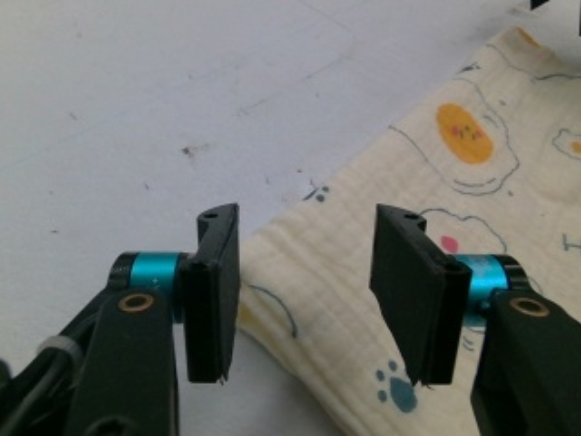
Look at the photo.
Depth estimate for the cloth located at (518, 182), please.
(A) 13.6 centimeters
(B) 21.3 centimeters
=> (B) 21.3 centimeters
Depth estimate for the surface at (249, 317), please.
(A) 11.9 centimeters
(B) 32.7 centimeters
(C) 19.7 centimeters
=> (A) 11.9 centimeters
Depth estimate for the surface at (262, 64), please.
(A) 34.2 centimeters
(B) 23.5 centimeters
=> (B) 23.5 centimeters
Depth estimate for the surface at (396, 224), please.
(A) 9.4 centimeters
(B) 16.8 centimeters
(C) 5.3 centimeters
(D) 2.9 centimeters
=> (A) 9.4 centimeters
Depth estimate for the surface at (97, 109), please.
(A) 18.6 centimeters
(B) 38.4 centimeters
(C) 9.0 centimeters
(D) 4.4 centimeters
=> (A) 18.6 centimeters
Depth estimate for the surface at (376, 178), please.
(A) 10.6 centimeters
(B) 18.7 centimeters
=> (B) 18.7 centimeters
